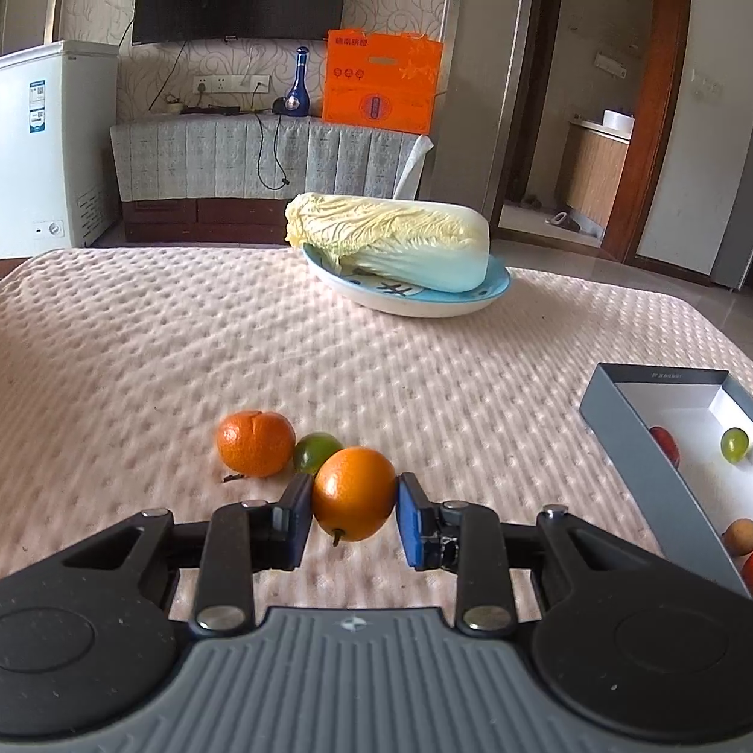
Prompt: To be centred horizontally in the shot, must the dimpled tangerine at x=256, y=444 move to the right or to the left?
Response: right

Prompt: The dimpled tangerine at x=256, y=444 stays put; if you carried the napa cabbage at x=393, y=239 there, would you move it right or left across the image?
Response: left

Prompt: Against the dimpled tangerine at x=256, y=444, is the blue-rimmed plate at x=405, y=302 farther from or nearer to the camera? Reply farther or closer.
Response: farther

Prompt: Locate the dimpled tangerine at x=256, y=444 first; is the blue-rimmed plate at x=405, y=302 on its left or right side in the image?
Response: right

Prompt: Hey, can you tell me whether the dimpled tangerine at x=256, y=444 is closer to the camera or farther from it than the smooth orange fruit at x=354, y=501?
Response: farther

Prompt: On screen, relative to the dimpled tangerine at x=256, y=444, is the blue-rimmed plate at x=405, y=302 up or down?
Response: up

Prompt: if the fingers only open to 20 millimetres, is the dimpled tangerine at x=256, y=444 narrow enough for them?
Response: no

